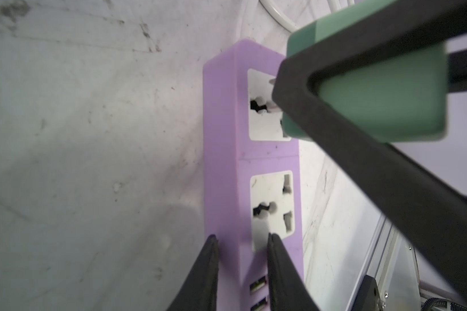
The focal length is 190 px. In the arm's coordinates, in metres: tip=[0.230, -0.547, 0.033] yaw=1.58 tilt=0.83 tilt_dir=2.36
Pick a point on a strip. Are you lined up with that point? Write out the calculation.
Strip: at (222, 146)
Going straight down, the gripper lands at: (243, 248)
Gap right in the image ≈ -0.010 m
Gap up in the image ≈ 0.047 m
Image right, in the arm's axes = (cos(yaw), sin(yaw)) = (cos(1.58), sin(1.58)) = (-0.009, 1.000)
Image up, in the arm's axes = (-sin(yaw), cos(yaw)) = (-1.000, -0.009)
Move = gap right * image right + gap up * image up = -0.010 * (-0.009, 1.000) + 0.047 * (-1.000, -0.009) = (-0.047, -0.010) m
New position = tip + move = (0.230, -0.547) + (-0.047, -0.010) = (0.183, -0.557) m
Distance to move = sqrt((-0.047)^2 + (-0.010)^2) = 0.048 m
Lined up (within 0.02 m)? 0.048 >= 0.02, so no
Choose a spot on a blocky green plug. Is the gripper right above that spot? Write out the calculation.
Blocky green plug: at (383, 99)
Going straight down, the gripper lands at: (243, 248)
Gap right in the image ≈ 0.000 m
Gap up in the image ≈ 0.057 m
Image right, in the arm's axes = (cos(yaw), sin(yaw)) = (cos(1.58), sin(1.58)) = (-0.009, 1.000)
Image up, in the arm's axes = (-sin(yaw), cos(yaw)) = (-1.000, -0.009)
Move = gap right * image right + gap up * image up = 0.000 * (-0.009, 1.000) + 0.057 * (-1.000, -0.009) = (-0.057, -0.001) m
New position = tip + move = (0.230, -0.547) + (-0.057, -0.001) = (0.173, -0.548) m
Distance to move = sqrt((-0.057)^2 + (-0.001)^2) = 0.057 m
Lined up (within 0.02 m)? 0.057 >= 0.02, so no
